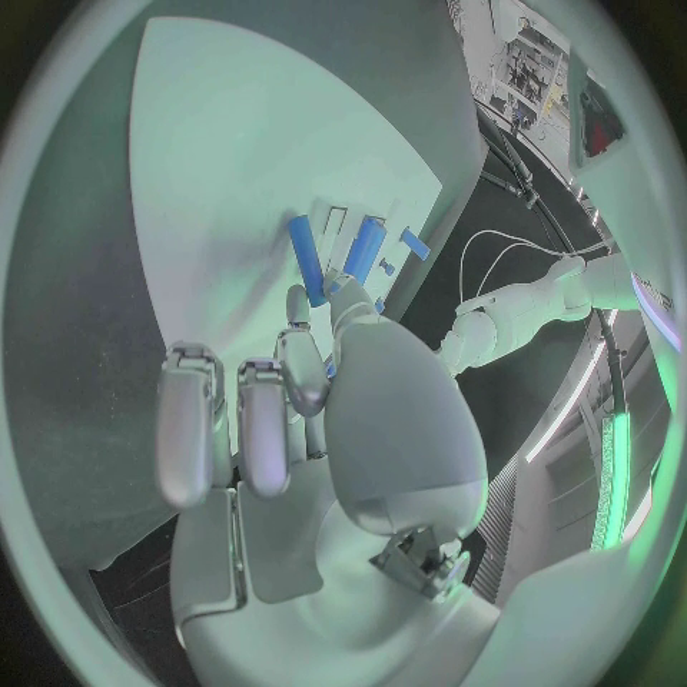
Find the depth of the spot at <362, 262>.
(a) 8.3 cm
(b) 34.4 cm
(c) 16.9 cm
(c)
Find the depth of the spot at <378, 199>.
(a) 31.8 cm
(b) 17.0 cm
(b)
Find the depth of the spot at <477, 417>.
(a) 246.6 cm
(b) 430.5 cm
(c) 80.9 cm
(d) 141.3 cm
(c)
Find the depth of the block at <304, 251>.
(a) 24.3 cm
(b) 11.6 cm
(b)
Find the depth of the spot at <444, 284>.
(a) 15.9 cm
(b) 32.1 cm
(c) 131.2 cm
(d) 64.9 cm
(d)
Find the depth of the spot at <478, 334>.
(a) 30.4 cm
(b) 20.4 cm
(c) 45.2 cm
(a)
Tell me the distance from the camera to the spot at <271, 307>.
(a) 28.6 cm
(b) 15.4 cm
(b)
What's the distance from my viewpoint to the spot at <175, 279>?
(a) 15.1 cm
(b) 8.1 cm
(b)
